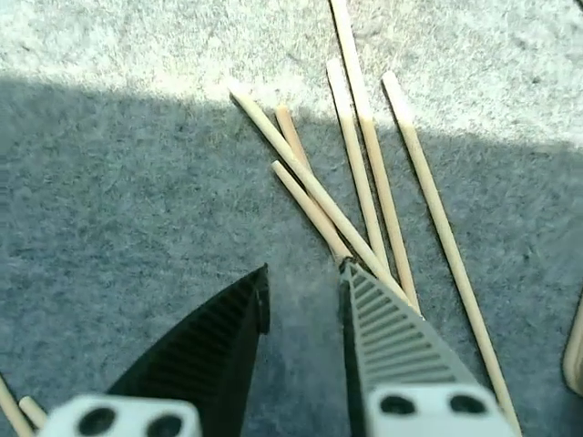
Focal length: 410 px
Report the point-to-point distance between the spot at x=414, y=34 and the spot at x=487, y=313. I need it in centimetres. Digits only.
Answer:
13.0
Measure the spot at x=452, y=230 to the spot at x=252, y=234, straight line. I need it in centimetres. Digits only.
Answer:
9.0
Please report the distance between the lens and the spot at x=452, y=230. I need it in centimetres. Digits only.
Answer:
18.6
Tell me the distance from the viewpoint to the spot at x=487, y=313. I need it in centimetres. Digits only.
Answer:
19.1
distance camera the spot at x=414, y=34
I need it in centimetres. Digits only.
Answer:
17.7
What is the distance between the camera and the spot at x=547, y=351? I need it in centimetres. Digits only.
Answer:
19.4
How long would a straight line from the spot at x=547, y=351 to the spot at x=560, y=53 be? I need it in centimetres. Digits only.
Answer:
13.6
